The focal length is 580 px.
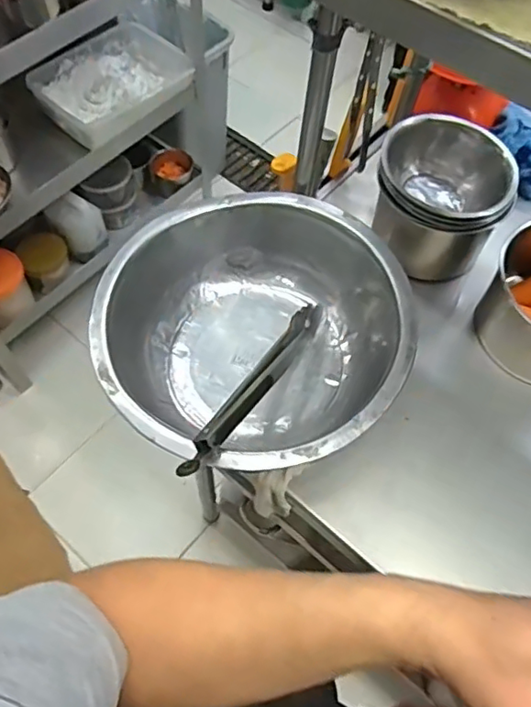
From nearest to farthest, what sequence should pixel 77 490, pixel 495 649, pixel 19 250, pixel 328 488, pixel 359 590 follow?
1. pixel 495 649
2. pixel 359 590
3. pixel 328 488
4. pixel 19 250
5. pixel 77 490

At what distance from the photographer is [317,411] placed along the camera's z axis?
72.0 cm

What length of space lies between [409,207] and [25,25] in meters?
0.840

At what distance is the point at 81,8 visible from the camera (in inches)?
43.48

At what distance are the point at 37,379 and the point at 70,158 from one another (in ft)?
2.065

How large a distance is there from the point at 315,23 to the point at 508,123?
46.5cm

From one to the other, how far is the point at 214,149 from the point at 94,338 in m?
1.446

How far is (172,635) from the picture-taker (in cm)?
33.3

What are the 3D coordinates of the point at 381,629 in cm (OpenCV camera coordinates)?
(6.2, 14.7, 31.5)

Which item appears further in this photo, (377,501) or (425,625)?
(377,501)

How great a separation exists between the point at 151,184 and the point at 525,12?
1460mm

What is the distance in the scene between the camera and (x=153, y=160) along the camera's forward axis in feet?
5.611

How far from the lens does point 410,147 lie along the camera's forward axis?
2.525 feet

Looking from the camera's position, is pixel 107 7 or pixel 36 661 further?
pixel 107 7

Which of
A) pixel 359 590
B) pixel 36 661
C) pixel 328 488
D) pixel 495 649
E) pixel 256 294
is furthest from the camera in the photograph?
pixel 256 294

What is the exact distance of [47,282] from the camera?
1.509 meters

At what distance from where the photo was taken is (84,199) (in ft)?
4.857

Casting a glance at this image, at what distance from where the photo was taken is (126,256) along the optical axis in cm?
68.1

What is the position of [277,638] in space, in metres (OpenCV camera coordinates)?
(0.007, 0.159, 0.328)

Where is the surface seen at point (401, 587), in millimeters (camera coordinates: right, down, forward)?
(75, 129, 326)

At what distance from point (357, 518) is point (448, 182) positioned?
475 mm

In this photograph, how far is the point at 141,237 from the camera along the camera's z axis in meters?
0.691

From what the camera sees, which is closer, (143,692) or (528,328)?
(143,692)
